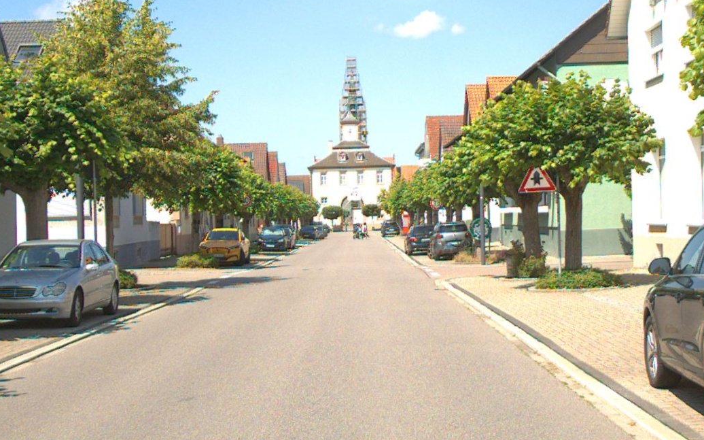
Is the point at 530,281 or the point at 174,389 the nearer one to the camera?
the point at 174,389

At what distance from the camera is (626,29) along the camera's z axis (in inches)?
1257

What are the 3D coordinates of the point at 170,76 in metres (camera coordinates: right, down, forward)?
(-4.94, -3.71, 30.04)

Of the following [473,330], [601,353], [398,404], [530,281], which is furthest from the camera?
[530,281]

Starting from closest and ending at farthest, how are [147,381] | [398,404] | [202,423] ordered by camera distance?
[202,423]
[398,404]
[147,381]

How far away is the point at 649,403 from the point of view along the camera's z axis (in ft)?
31.1

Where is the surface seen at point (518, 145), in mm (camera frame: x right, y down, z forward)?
(3556, -1517, 23459)

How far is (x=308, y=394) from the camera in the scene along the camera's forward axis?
1025 cm

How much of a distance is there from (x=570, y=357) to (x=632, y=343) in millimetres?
1392

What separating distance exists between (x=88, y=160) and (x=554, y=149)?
996cm

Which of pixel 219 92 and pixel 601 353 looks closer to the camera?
pixel 601 353

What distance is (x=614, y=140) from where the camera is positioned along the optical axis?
74.0ft

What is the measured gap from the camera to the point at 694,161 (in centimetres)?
2612

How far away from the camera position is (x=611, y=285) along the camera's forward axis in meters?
23.9

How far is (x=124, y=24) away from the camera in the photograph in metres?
29.6

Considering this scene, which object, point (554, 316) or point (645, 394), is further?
point (554, 316)

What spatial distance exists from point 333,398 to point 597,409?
7.84 feet

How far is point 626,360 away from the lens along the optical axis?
12298mm

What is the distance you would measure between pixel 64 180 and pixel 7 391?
13.3 meters

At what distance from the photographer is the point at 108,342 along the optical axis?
52.9ft

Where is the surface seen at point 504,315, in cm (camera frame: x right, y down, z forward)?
(260, 155, 1864)

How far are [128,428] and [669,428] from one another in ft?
14.0

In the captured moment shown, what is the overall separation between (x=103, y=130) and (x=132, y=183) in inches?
240
